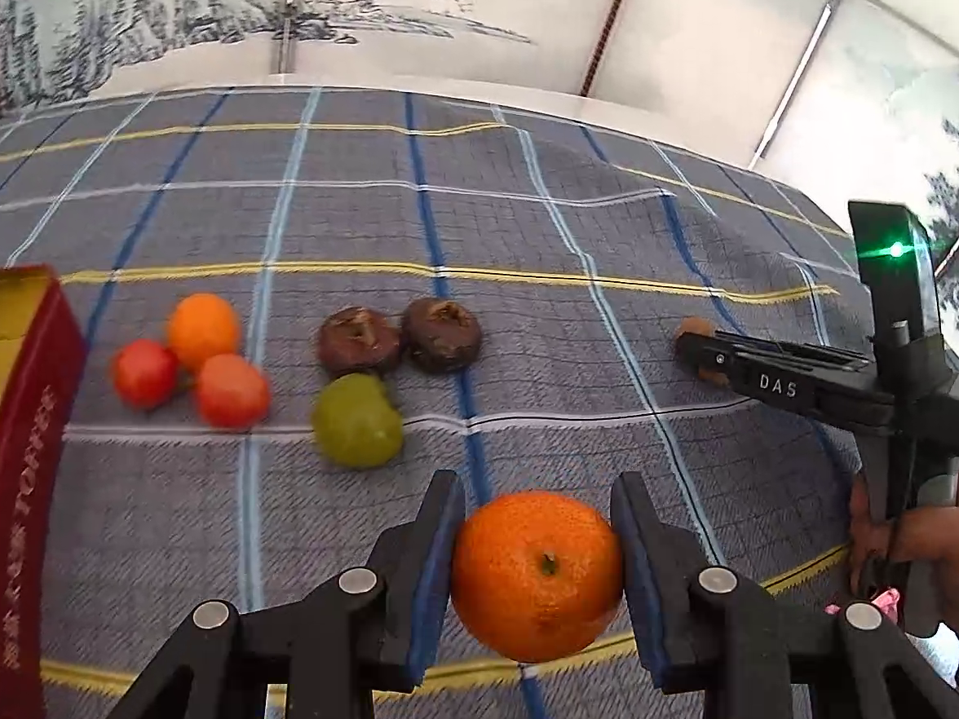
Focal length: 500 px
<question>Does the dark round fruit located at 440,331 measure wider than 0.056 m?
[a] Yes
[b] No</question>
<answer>b</answer>
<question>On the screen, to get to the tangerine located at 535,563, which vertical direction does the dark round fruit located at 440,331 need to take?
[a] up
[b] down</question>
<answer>b</answer>
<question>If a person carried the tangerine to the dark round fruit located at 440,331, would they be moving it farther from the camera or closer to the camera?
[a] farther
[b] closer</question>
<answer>a</answer>
